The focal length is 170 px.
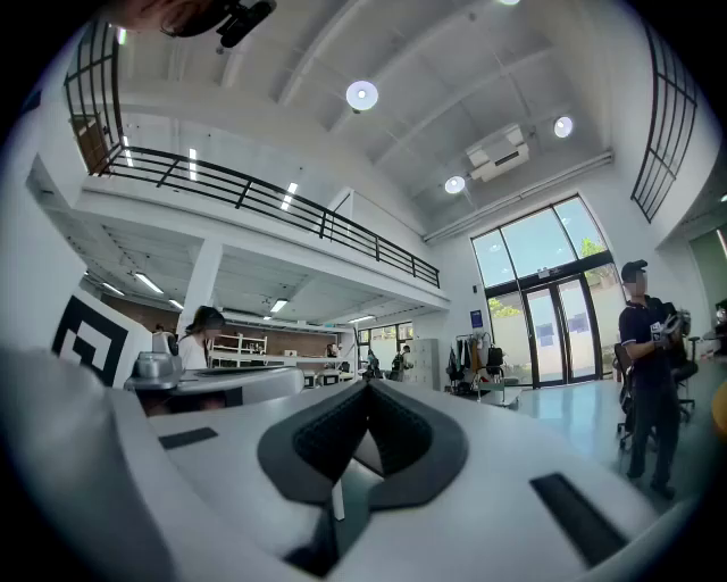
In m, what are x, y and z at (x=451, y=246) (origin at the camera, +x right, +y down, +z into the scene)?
(2.755, -1.468, 5.164)

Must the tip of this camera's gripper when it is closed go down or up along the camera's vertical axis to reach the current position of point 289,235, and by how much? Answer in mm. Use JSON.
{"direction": "up", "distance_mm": 802}

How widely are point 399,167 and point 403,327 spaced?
5303 millimetres

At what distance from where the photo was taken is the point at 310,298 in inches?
168.03

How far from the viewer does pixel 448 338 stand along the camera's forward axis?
180.99 inches

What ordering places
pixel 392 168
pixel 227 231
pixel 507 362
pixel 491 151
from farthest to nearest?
pixel 392 168
pixel 507 362
pixel 491 151
pixel 227 231

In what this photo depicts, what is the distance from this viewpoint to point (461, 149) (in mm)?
3462

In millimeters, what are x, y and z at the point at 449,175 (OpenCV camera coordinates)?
(2452, -3460, 4254)

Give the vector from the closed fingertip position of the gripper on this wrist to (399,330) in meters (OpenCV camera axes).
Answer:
(1.199, 1.429, 6.130)

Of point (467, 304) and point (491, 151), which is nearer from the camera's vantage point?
point (491, 151)

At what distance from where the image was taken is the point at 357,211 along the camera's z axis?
3852 mm

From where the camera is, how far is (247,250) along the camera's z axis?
6.039 ft

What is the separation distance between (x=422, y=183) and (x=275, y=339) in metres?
7.795

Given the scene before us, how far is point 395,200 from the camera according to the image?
4.829 m

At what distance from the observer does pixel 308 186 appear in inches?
192.40

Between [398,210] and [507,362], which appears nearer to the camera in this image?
[507,362]

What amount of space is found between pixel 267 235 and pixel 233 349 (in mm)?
5775

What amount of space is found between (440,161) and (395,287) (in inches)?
154.40

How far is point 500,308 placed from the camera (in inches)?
153.86

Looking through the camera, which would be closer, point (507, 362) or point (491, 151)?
point (491, 151)

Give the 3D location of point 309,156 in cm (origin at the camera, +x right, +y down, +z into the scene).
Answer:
(-135.8, -315.4, 326.8)

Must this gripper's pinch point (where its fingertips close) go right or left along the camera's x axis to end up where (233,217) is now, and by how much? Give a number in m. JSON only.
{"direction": "left", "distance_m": 1.667}

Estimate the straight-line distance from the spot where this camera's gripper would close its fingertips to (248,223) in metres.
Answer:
2.444

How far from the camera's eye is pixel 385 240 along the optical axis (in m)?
3.829

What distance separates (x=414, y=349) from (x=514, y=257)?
12.940 feet

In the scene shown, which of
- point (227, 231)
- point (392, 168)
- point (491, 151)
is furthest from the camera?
point (392, 168)

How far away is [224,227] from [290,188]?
3550 millimetres
